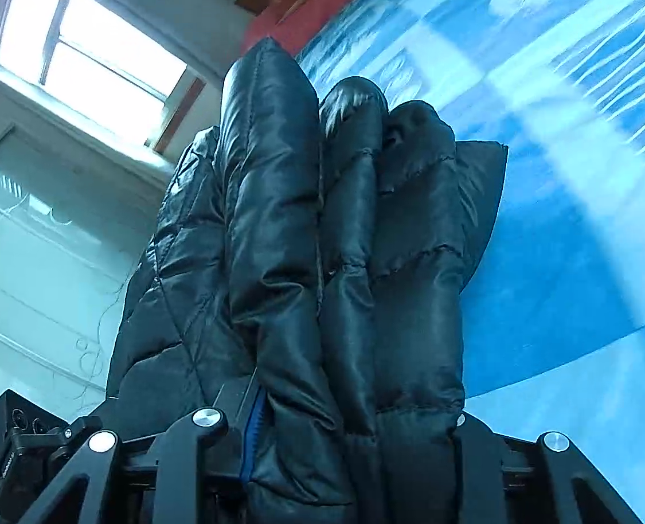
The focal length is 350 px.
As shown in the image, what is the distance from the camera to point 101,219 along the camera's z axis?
82.75 inches

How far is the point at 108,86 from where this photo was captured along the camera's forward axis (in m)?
1.780

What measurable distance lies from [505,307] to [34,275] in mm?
2348

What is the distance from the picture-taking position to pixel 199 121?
1891mm

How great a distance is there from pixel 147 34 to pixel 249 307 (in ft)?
6.257

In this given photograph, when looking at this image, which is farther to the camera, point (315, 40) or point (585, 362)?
point (315, 40)

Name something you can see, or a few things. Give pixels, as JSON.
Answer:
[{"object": "bright window", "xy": [83, 50]}]

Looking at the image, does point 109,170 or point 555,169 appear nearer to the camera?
point 555,169

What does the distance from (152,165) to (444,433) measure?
230.8 cm

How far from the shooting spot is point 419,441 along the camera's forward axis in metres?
0.077

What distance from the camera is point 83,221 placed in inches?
78.69

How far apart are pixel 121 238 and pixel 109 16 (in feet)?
4.895

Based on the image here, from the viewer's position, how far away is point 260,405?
3.52 inches

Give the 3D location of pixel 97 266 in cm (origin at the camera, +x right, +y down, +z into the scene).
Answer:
(-145.8, 2.8, 195.3)

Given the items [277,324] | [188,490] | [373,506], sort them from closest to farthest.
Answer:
[188,490] < [373,506] < [277,324]

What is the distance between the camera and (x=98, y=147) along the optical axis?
1.851 meters

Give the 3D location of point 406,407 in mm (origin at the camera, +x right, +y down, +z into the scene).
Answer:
(22, 38, 85)

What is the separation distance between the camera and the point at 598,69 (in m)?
0.138
